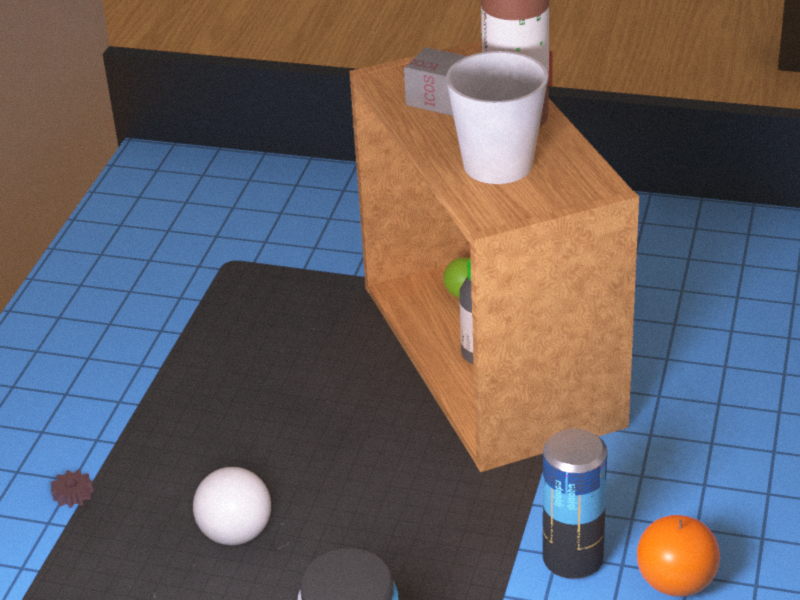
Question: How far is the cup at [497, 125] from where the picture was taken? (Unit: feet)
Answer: Roughly 4.8 feet

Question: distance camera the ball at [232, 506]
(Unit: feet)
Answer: Roughly 4.9 feet

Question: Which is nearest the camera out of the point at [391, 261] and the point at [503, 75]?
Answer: The point at [503, 75]

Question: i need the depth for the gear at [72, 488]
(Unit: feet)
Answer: Roughly 5.2 feet

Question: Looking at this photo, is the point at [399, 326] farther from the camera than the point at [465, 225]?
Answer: Yes

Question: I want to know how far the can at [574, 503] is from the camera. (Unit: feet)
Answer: Roughly 4.7 feet

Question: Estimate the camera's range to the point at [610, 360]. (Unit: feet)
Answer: Roughly 5.2 feet

